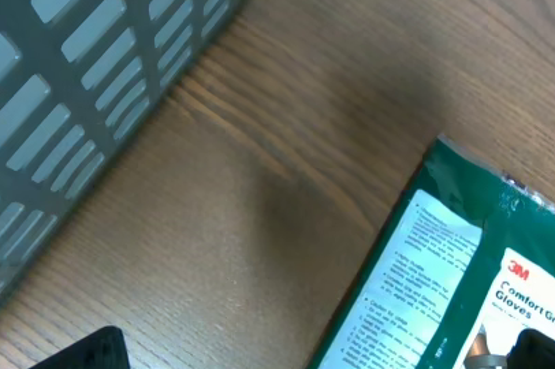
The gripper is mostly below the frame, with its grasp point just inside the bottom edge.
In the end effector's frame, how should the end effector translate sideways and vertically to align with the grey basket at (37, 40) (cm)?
Left by 7.3 cm, up by 5.8 cm.

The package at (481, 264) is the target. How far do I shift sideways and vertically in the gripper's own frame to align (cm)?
Right by 10.6 cm, down by 9.0 cm.

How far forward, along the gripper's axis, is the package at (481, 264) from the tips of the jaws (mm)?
163 mm.

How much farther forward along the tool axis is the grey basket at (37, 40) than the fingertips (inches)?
2.1 in.

